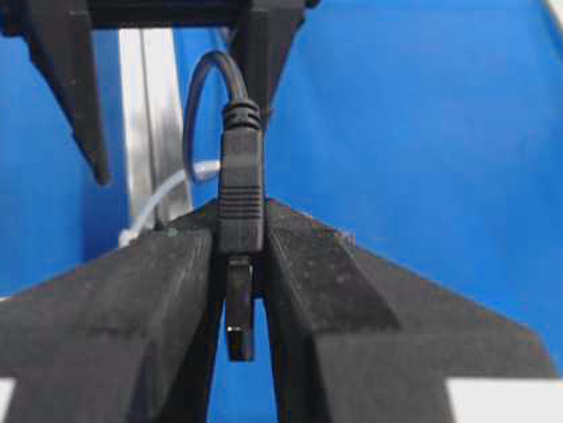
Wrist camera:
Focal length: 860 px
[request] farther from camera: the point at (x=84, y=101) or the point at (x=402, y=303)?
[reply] The point at (x=84, y=101).
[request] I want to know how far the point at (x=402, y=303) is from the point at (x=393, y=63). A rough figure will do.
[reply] Roughly 45 centimeters.
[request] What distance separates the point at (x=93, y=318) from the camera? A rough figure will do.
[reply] Roughly 8 centimeters.
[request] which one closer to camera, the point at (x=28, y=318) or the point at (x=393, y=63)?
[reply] The point at (x=28, y=318).
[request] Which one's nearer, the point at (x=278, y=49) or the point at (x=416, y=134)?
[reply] The point at (x=278, y=49).
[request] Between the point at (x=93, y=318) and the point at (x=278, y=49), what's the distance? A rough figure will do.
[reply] Roughly 27 centimeters.
